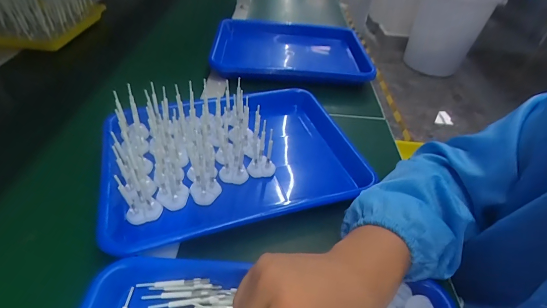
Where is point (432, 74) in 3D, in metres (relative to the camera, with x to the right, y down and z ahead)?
(1.339, -0.676, 2.561)

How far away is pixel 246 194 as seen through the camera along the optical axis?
0.396m

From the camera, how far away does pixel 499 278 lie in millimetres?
289

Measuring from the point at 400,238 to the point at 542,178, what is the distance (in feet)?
0.425

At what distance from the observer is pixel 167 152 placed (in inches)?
16.01

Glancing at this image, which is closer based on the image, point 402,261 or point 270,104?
point 402,261

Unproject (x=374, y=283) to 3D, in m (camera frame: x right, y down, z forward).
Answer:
(0.074, 0.095, 0.221)

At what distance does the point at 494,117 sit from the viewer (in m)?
2.135

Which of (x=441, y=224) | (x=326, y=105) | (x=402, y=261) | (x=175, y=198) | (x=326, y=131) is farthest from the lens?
(x=326, y=105)

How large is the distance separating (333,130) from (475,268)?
0.841 ft

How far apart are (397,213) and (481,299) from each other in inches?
5.53

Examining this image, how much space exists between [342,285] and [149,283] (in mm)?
190

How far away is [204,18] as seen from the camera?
1124 millimetres

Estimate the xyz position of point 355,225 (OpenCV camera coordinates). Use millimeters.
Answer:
(82, 71, 306)

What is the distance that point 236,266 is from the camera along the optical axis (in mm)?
296

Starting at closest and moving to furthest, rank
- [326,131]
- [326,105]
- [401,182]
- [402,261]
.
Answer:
1. [402,261]
2. [401,182]
3. [326,131]
4. [326,105]

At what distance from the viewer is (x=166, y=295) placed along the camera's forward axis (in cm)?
29.1

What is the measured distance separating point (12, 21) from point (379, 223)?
0.794 metres

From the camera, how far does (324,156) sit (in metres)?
0.467

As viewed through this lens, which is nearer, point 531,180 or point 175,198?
point 531,180

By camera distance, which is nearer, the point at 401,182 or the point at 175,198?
the point at 401,182

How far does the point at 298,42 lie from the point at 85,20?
0.511 m

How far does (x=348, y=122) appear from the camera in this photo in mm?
541
